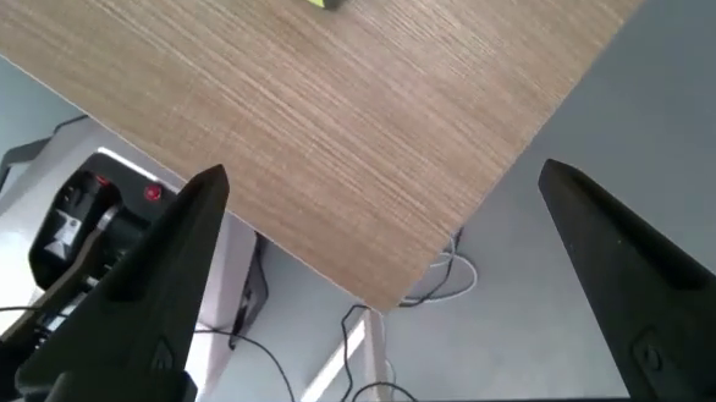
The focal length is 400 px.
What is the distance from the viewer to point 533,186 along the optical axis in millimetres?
999

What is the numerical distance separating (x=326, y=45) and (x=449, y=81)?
0.076 meters

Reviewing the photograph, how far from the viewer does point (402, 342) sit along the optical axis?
1.073m

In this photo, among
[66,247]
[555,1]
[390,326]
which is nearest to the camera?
[555,1]

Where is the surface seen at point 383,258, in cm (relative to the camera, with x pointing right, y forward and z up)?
(1.7, 26.6, -3.8)

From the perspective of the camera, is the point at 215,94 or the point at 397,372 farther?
the point at 397,372

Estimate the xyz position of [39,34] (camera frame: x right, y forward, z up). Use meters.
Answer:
(-0.191, 0.234, 0.100)

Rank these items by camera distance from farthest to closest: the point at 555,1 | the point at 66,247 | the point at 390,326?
1. the point at 390,326
2. the point at 66,247
3. the point at 555,1

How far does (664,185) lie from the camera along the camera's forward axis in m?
0.993

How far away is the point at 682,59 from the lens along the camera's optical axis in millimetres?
932

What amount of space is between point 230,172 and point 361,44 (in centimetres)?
11.3

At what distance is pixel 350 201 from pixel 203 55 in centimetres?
12.5

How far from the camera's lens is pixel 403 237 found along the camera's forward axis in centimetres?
26.3

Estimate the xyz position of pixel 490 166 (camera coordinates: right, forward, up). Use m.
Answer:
(0.084, 0.253, 0.022)

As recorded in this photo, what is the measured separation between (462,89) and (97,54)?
0.730 ft

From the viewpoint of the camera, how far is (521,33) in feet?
0.772

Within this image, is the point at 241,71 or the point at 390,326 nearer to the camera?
the point at 241,71

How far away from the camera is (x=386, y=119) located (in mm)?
246

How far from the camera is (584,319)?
106.9 cm

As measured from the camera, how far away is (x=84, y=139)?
77.0 centimetres

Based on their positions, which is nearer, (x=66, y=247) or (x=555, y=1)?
(x=555, y=1)

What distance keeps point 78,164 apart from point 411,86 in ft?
2.590

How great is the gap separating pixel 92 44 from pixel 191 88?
0.064m
